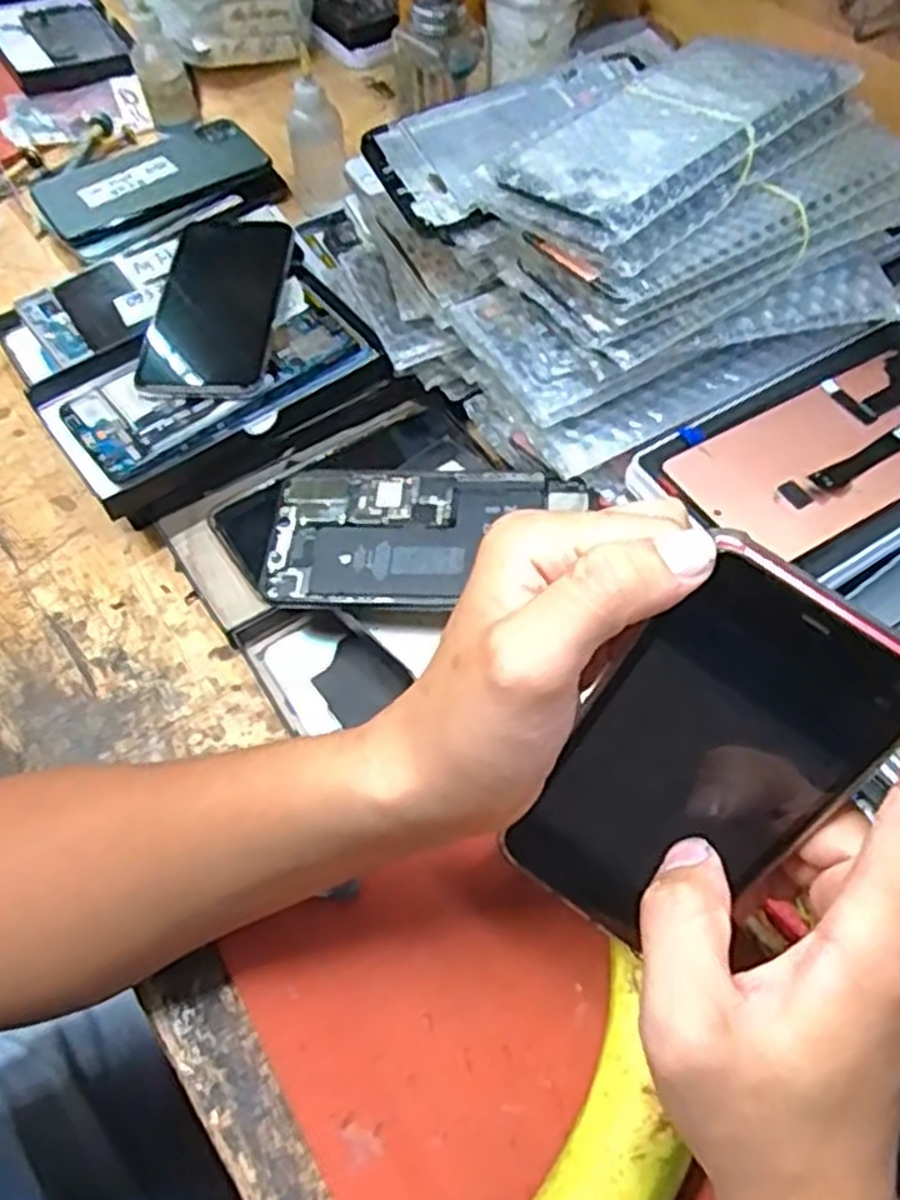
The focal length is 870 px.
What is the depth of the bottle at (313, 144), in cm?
58.8
